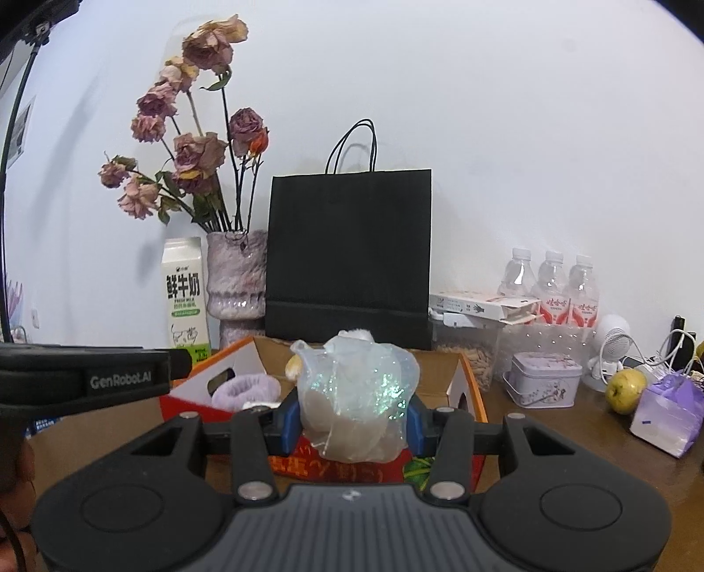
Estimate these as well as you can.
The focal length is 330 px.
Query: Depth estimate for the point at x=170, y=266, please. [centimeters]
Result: It's about 48.4 centimeters away.
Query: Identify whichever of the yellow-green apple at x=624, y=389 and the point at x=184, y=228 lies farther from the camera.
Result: The point at x=184, y=228 is the farther one.
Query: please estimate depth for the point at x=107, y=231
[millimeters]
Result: That's 723 millimeters.
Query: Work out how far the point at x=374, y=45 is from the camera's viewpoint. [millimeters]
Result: Maybe 478 millimeters.
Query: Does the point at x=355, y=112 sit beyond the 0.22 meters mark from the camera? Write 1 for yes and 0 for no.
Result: 1
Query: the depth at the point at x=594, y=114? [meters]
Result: 0.407 meters, roughly.
